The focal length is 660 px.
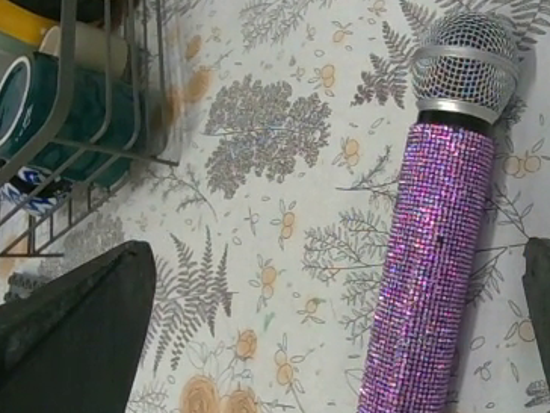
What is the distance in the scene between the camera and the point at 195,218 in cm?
47.8

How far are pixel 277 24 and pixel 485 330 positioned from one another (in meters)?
0.265

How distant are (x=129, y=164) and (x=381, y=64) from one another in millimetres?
235

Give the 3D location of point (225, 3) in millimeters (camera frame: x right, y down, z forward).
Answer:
(-38, -160, 513)

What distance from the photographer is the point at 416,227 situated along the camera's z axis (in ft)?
0.935

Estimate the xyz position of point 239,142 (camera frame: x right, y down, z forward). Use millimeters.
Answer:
(-24, -45, 460)

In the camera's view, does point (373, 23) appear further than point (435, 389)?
Yes

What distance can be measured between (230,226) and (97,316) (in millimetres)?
328

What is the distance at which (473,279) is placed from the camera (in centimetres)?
30.4

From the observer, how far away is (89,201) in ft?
1.862

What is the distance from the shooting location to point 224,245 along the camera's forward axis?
44.7 cm

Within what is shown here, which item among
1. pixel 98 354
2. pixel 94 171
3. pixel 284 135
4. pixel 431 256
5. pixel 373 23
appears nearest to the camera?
pixel 98 354

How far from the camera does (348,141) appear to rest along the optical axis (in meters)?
0.384

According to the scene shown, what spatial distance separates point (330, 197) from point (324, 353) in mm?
88

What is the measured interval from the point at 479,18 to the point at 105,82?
301 millimetres

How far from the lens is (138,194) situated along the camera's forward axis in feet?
1.787

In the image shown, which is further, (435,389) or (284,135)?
(284,135)

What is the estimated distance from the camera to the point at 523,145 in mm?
298

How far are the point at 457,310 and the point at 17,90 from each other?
350mm

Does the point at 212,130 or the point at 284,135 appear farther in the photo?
the point at 212,130

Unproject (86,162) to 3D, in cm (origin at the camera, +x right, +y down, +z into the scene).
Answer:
(-13.8, -3.3, 49.9)

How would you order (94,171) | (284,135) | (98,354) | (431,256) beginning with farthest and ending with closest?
(94,171), (284,135), (431,256), (98,354)

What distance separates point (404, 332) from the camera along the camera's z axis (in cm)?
28.2
